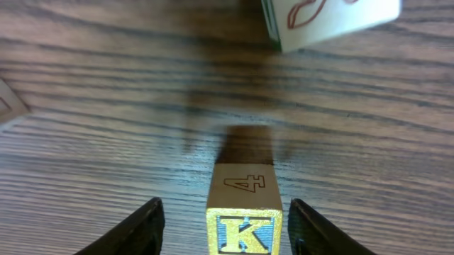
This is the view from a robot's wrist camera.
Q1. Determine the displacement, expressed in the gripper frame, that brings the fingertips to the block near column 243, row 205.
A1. Right: 0.3 inches; up: 0.3 inches; back: 0.2 inches

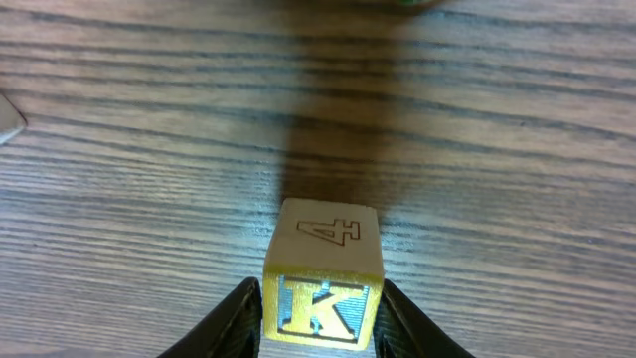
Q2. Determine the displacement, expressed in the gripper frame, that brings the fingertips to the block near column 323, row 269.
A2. Right: 0.1 inches; up: 0.7 inches; back: 0.4 inches

